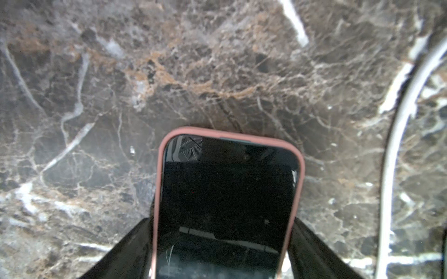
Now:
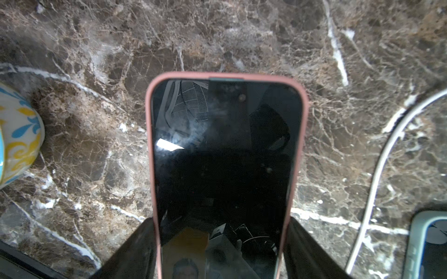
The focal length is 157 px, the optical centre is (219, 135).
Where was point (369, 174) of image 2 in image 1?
[370, 184]
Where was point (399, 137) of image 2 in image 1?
[409, 116]
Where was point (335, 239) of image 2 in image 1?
out of view
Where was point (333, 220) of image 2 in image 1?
hidden
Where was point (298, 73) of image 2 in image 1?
[218, 42]
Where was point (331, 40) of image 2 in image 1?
out of view
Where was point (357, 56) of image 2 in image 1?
out of view
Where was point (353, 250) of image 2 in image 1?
out of view
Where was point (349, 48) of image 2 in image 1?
out of view
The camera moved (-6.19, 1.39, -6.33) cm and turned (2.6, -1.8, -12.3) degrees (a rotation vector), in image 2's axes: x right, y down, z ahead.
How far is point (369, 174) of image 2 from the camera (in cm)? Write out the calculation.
In image 1: (370, 184)
Lens distortion: small
Corrected for the turn = (370, 184) rotated by (-2.6, 1.8, 12.3) degrees = (367, 227)
Parallax in y = 227 - 174 = 53 px
Pixels from centre = 227 - 135 = 92 px
Depth = (focal length * move down - pixels from centre * move ahead) / parallax = (157 * 1.39 - 92 * (-6.33)) / 53 = (218.23 - (-582.36)) / 53 = 800.59 / 53 = 15.1 cm
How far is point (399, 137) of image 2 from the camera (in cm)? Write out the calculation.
In image 1: (409, 116)
Lens distortion: small
Corrected for the turn = (409, 116) rotated by (-2.6, 1.8, 12.3) degrees = (421, 166)
Parallax in y = 166 - 137 = 29 px
Pixels from centre = 166 - 135 = 31 px
Depth = (focal length * move down - pixels from centre * move ahead) / parallax = (157 * 1.39 - 31 * (-6.33)) / 29 = (218.23 - (-196.23)) / 29 = 414.46 / 29 = 14.3 cm
